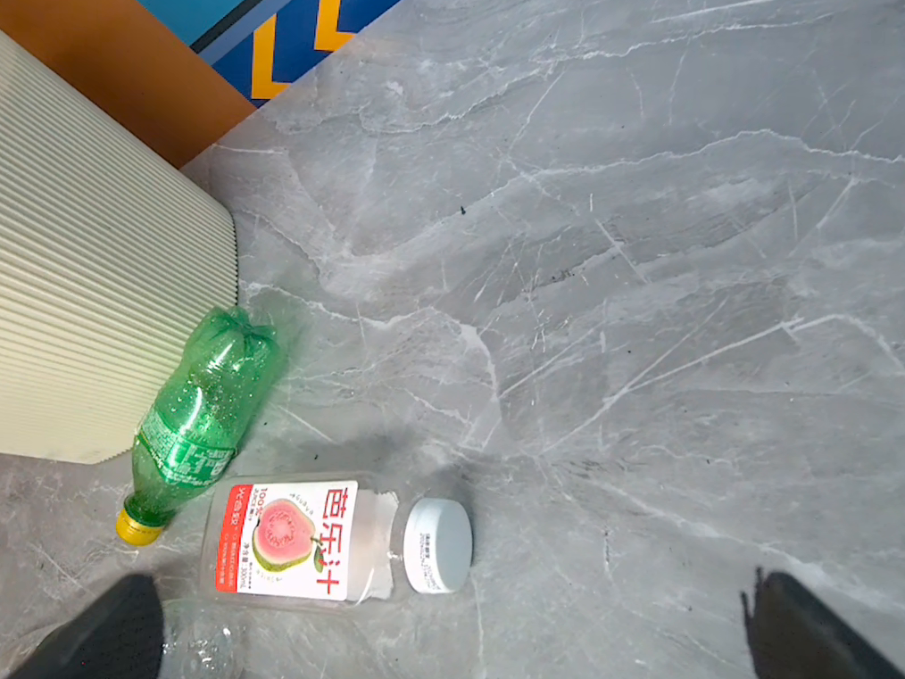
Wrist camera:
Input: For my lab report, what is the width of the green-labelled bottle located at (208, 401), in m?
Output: ~0.059 m
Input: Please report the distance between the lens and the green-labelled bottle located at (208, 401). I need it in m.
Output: ~0.385 m
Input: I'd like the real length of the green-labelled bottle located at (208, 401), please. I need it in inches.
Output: ~6.4 in
